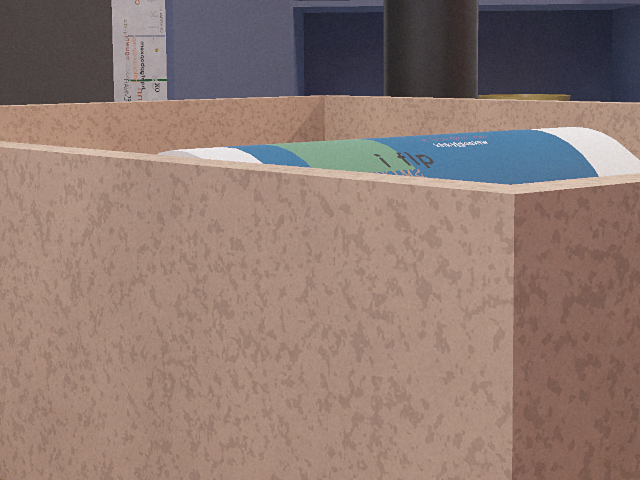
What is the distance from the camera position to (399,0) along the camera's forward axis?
69.8 centimetres

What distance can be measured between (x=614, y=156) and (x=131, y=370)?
20.0 centimetres

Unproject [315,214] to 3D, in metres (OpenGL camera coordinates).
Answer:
(-0.001, 0.004, -0.229)

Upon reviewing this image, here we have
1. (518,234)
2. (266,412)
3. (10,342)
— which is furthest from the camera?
(10,342)

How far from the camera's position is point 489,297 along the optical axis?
0.201 m

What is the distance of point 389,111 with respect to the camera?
0.643 meters

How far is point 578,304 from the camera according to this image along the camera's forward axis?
0.676 ft

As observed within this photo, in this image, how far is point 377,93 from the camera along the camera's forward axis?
255.0 centimetres

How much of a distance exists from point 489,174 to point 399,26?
1.057ft

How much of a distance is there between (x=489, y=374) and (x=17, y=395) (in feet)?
0.475

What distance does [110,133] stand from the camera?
605 millimetres

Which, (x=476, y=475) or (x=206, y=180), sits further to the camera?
(x=206, y=180)

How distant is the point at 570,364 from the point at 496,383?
0.041ft

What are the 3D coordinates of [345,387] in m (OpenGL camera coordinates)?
(0.004, -0.023, -0.227)

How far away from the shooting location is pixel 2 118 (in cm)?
57.3

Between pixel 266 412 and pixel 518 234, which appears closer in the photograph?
pixel 518 234

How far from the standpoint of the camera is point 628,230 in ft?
0.695

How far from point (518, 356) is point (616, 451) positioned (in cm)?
2.8

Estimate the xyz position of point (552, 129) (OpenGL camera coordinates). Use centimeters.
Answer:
(7.1, 3.4, -43.6)

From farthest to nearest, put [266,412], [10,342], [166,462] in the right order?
[10,342], [166,462], [266,412]

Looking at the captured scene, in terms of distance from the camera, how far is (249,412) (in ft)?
0.812

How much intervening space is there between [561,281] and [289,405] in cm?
5.7
